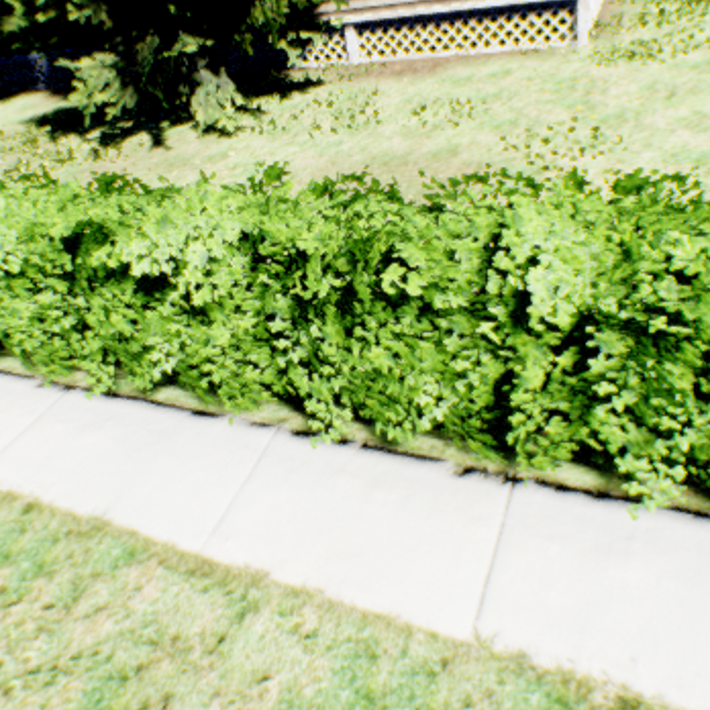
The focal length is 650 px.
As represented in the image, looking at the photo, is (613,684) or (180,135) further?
(180,135)

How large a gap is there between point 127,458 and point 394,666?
103 inches

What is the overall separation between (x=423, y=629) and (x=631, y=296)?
2091mm

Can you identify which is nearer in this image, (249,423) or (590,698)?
(590,698)

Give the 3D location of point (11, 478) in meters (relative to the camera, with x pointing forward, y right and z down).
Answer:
(5.13, -2.74, 0.96)

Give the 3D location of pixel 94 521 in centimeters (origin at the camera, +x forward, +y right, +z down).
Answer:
(467, -186, 115)

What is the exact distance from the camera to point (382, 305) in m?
4.12

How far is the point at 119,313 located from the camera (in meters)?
5.08

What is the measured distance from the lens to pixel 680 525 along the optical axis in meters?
4.08

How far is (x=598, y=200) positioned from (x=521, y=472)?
183 centimetres

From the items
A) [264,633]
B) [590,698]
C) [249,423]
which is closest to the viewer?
[590,698]

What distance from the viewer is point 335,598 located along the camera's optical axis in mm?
3976

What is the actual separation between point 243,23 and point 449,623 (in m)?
10.9

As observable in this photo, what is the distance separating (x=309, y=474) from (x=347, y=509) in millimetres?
431

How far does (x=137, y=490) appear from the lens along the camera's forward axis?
485cm

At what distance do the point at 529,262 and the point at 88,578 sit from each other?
133 inches

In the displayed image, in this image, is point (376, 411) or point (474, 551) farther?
point (376, 411)

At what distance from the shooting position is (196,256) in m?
4.34

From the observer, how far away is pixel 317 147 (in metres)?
10.5

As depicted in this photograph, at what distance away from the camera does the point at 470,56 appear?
44.9ft

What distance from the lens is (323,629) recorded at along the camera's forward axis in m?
3.84

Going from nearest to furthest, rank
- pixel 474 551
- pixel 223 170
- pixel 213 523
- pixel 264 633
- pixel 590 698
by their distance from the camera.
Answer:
pixel 590 698 < pixel 264 633 < pixel 474 551 < pixel 213 523 < pixel 223 170

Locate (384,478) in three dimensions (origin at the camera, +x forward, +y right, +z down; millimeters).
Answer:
(4638, 182, 817)
